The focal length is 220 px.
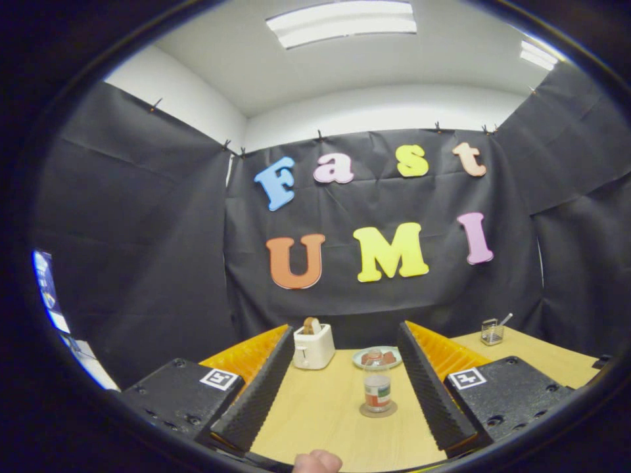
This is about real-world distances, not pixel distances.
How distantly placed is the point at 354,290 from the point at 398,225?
448 mm

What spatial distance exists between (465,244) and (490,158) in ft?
2.57

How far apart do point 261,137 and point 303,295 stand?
5.216 ft

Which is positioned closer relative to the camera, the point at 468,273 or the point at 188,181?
the point at 468,273

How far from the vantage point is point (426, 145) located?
1.20 meters

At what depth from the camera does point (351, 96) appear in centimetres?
164.6

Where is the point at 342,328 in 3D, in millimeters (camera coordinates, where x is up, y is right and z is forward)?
(-497, 116, 921)

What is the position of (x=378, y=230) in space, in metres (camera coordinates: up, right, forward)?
(0.035, 0.325, 1.076)

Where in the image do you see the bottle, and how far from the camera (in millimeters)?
(378, 389), 332 millimeters

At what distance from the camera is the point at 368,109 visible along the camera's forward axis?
1521mm

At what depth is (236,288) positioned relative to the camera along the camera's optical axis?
1.13 m

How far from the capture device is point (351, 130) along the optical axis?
4.651 ft

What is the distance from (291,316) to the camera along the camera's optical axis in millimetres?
997

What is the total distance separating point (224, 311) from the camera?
1037 millimetres

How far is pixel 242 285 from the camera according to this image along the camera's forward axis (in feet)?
3.61

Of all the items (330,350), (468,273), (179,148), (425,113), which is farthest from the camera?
(425,113)

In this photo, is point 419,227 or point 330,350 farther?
point 419,227

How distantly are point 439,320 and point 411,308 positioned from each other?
0.17 metres
